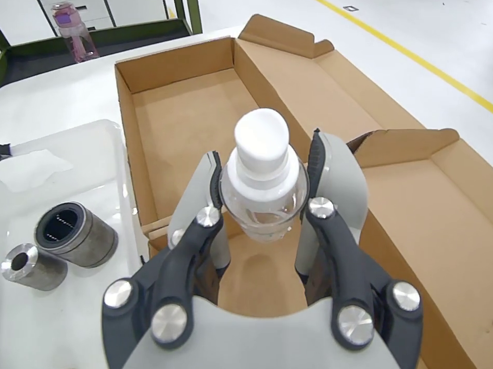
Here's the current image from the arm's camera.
### Any idea how wide the dark linear bearing is? Use inches. Round it. Write numbers in words.
Two inches

### Estimate the physical length of the dark linear bearing from the picture. Use inches. Round it. Write numbers in words.
Three inches

### ok so the white cap and the short metal sleeve, which one is further away from the camera in this shot
The short metal sleeve

